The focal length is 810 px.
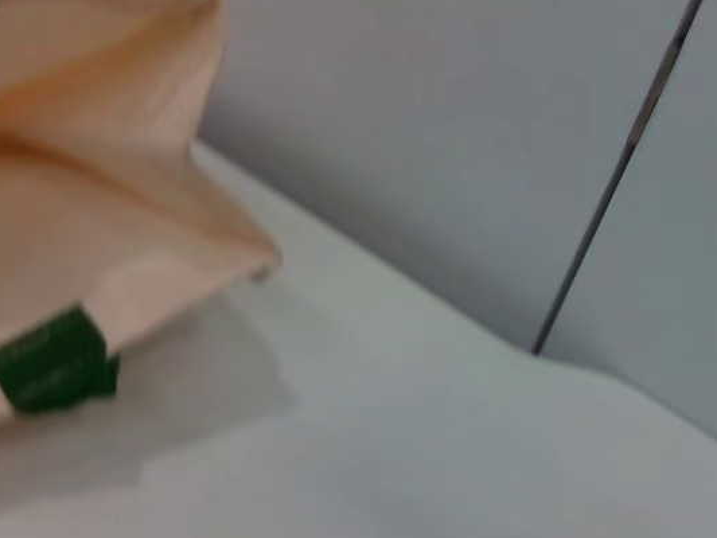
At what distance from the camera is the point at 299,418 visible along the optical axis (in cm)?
35.5

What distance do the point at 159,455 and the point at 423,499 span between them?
4.27 inches

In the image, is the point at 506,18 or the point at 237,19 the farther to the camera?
the point at 237,19

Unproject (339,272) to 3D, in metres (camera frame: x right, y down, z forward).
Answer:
(-0.010, 0.002, 0.444)

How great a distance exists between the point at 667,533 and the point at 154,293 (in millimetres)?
235

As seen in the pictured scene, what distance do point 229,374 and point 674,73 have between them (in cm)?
22.7

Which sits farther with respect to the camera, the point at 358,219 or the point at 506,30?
the point at 358,219

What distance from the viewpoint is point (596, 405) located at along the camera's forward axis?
39.5 centimetres

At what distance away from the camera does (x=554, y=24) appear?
0.355 m

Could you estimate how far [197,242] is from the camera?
0.346 metres

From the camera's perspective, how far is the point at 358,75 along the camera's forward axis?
1.455ft

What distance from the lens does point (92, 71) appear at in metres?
0.356

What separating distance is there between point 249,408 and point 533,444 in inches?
5.08

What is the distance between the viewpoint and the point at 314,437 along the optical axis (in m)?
0.349

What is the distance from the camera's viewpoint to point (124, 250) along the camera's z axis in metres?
0.345

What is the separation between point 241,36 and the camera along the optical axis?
500 millimetres

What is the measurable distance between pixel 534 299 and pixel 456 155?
8.5cm

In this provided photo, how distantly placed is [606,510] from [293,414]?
0.140m

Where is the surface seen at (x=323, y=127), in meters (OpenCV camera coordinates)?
(-0.020, -0.082, 0.476)

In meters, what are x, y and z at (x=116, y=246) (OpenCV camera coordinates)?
(-0.102, -0.009, 0.346)
